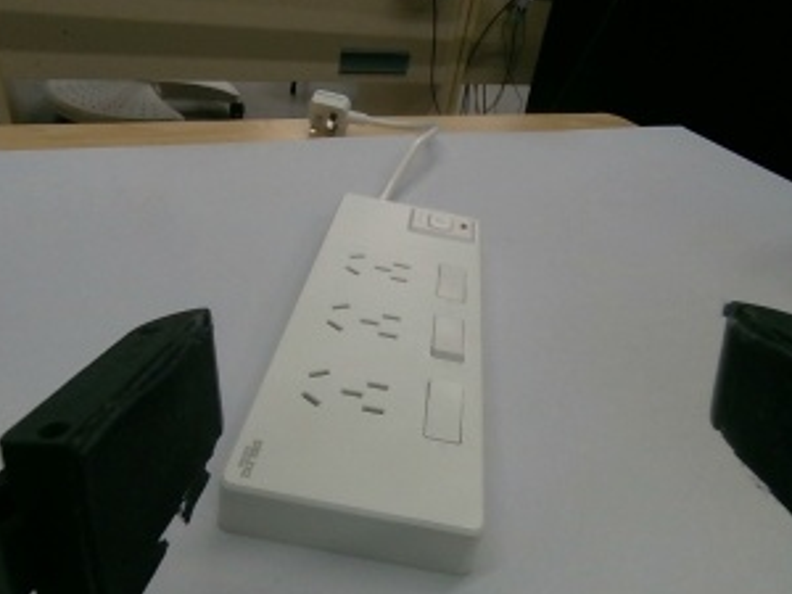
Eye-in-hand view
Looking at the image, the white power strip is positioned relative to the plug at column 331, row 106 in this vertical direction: down.
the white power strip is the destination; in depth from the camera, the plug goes closer
